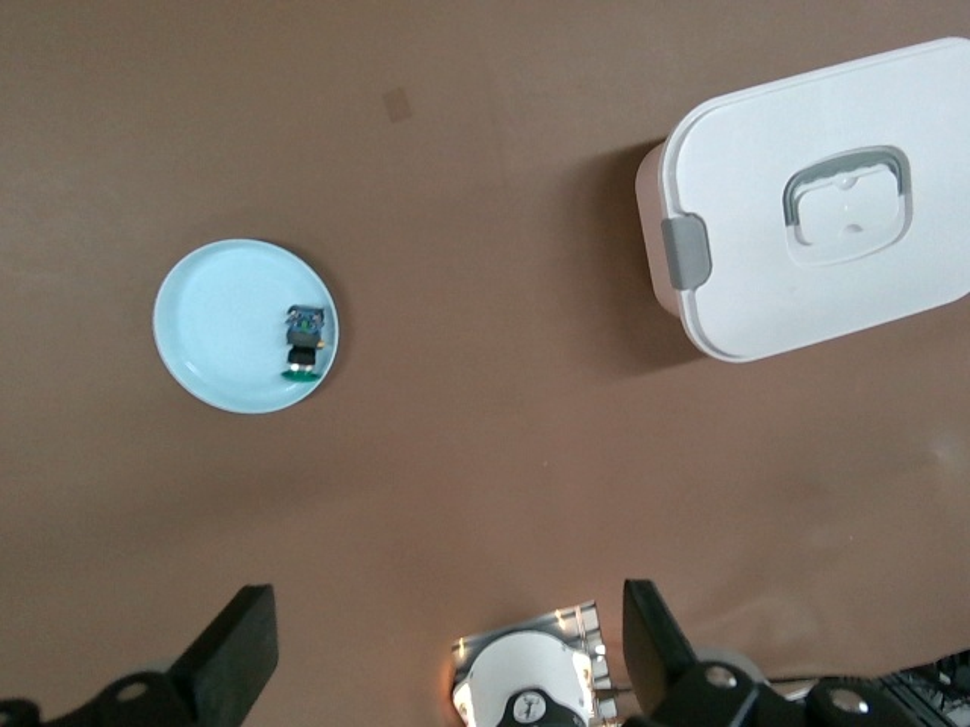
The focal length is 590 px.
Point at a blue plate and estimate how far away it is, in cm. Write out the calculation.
Position in the image: (223, 302)
Opposite edges: (153, 326), (338, 326)
Size in the image = 338 - 153 = 185 px
Physical size ≈ 18.7 cm
Depth = focal length * physical size / size in the image = 590 * 18.7 / 185 = 59.6 cm
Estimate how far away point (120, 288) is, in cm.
60.3
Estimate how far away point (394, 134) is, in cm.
60.0
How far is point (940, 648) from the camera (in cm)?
88.8
